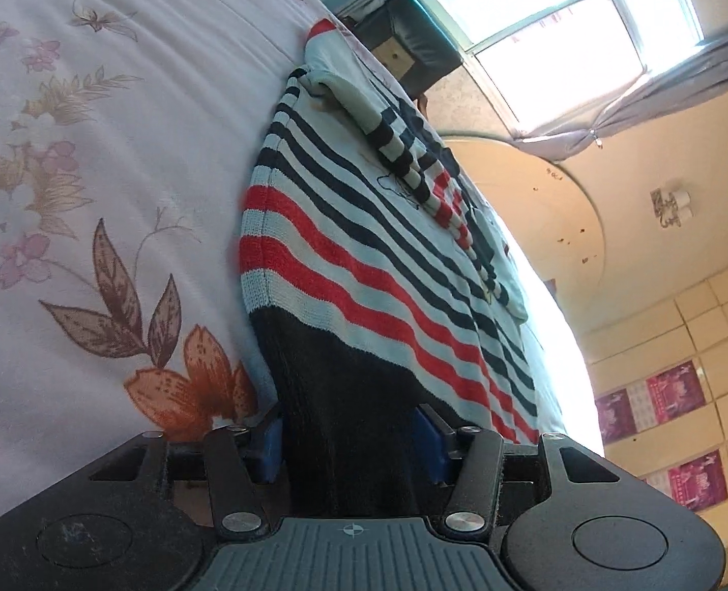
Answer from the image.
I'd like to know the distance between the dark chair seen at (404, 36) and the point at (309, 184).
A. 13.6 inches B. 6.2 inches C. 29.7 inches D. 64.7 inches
D

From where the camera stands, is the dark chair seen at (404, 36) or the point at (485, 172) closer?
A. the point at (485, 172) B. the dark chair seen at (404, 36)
B

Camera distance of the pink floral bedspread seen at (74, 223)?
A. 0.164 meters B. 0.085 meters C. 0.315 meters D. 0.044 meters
B

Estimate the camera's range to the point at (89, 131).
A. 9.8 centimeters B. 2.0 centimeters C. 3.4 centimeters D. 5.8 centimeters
A

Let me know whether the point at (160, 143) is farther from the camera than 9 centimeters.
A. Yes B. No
A

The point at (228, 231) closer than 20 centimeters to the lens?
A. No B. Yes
B

